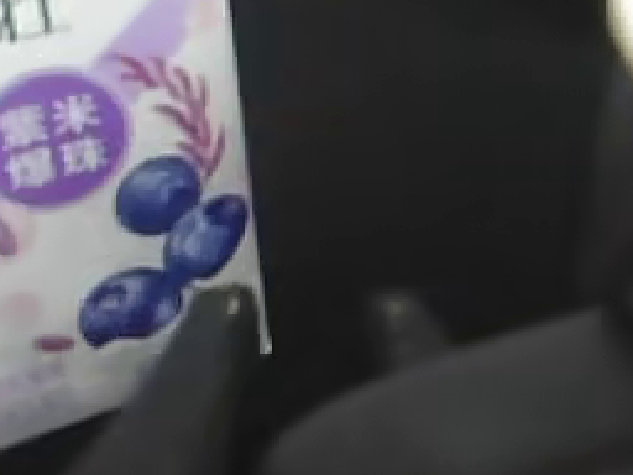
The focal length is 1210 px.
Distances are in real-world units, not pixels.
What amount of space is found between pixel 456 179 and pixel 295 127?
0.113 feet

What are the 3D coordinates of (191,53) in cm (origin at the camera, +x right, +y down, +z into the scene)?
(-1.6, -2.3, 15.0)

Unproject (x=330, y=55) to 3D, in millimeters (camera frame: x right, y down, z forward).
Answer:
(3, -37, 250)

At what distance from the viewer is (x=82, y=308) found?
6.36 inches

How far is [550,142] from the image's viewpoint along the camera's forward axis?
0.22 m

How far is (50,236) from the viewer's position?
154mm

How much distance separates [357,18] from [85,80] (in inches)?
5.02

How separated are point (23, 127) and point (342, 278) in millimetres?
67

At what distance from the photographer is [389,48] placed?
9.89 inches

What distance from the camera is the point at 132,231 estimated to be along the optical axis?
159mm

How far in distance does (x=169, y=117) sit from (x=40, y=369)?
0.04 meters

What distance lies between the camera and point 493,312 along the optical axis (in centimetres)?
18.6

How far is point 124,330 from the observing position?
16.7cm

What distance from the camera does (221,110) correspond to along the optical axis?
15.7 cm

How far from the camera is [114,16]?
0.465 ft

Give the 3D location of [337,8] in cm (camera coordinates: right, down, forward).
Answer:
(0.5, -5.1, 26.7)
